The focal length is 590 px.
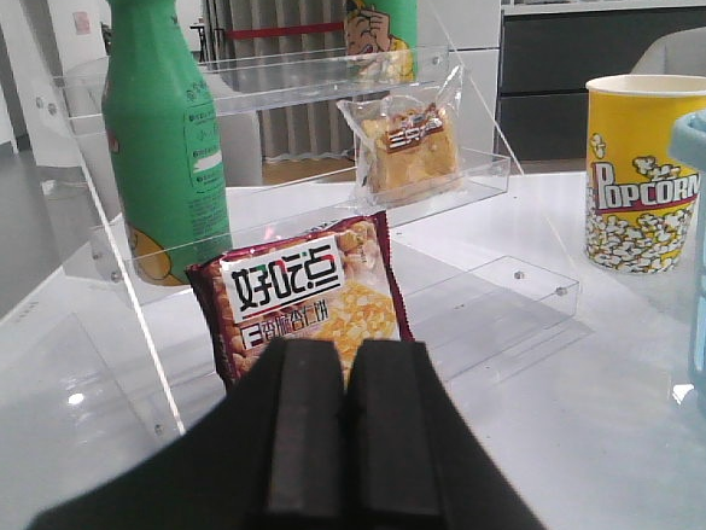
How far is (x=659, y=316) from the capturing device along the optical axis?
20.15 inches

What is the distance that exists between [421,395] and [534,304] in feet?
1.558

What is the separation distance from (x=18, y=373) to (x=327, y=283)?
0.281 metres

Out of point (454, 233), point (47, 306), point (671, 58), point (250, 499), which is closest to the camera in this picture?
point (250, 499)

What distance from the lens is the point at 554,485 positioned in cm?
34.7

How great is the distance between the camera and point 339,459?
0.269 ft

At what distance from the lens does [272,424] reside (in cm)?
8.5

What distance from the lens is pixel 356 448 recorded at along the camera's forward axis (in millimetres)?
83

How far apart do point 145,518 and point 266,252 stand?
298 mm

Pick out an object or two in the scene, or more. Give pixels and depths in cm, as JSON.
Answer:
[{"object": "bread", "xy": [408, 147], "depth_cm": 46.4}, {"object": "popcorn cup", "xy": [643, 170], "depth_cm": 53.6}, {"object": "maroon-edged cracker packet", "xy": [305, 292], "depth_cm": 37.0}, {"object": "green bottle", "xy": [161, 129], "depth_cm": 33.8}]

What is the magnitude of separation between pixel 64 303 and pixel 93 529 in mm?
591

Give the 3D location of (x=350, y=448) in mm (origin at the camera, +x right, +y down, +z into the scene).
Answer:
(0, 26, 85)

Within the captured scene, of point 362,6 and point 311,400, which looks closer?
point 311,400

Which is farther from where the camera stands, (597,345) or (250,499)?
(597,345)

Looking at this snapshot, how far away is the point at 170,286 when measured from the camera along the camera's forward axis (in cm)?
37.6

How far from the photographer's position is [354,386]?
0.100 metres

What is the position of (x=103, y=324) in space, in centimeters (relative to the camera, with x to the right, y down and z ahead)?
(-23.1, 5.4, 55.0)

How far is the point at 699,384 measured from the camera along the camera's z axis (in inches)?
15.55
